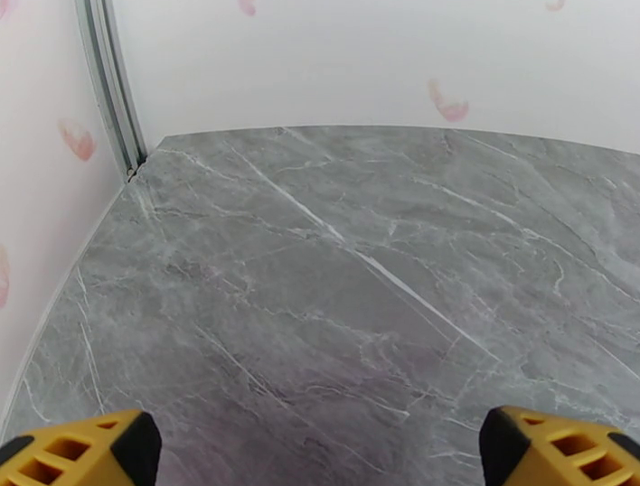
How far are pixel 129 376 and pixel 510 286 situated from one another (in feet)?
0.875

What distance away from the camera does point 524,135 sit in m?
0.423

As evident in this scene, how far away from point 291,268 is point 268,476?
147 mm

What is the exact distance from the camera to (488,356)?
0.209 meters

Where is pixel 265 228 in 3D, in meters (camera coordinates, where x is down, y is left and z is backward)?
(-0.011, 0.044, -0.306)

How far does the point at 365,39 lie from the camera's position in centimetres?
36.7

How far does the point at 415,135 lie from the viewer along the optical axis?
0.416m

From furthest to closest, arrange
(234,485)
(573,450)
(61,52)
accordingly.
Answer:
(61,52) > (234,485) > (573,450)

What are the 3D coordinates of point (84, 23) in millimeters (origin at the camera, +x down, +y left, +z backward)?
(-250, 267, -304)

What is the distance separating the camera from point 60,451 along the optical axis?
0.062 metres

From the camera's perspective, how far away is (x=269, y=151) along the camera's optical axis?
1.310 ft

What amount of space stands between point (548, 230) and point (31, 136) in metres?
0.484

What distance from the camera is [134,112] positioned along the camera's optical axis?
42.3 cm

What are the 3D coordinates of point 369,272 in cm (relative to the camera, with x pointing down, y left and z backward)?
(2.1, -3.4, -26.6)

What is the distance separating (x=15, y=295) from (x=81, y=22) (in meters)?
0.300

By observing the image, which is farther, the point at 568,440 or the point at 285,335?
the point at 285,335

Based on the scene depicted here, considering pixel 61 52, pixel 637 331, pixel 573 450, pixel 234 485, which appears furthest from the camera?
pixel 61 52

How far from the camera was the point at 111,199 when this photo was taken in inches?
16.46

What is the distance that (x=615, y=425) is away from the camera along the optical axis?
0.155 metres

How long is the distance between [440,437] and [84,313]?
0.851 feet

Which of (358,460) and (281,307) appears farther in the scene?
(281,307)

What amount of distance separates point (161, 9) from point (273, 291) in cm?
34.4
